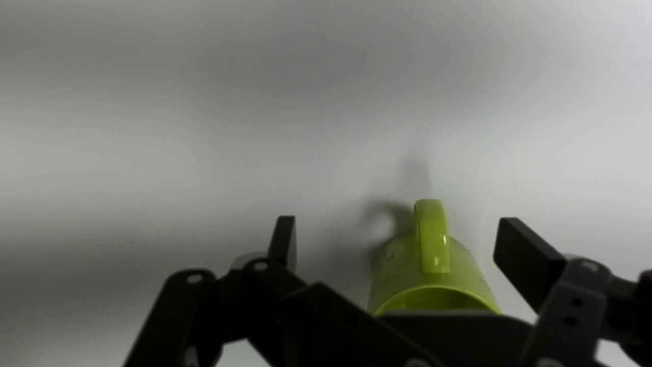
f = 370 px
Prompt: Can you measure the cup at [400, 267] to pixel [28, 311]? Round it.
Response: About 0.40 m.

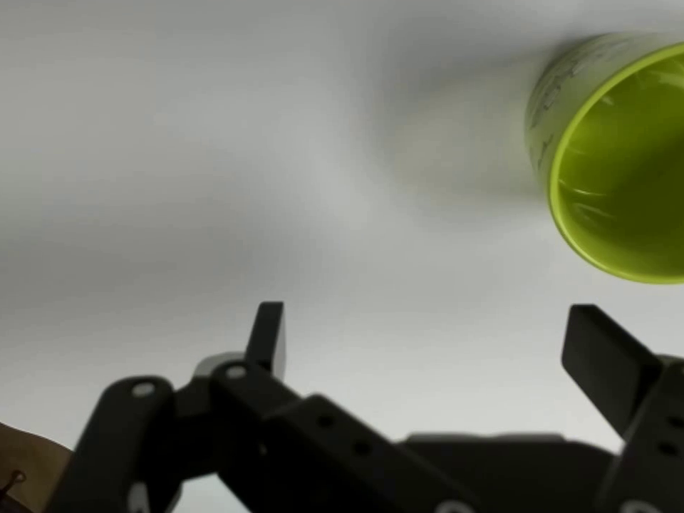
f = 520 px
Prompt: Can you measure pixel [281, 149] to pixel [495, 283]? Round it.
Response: About 0.15 m.

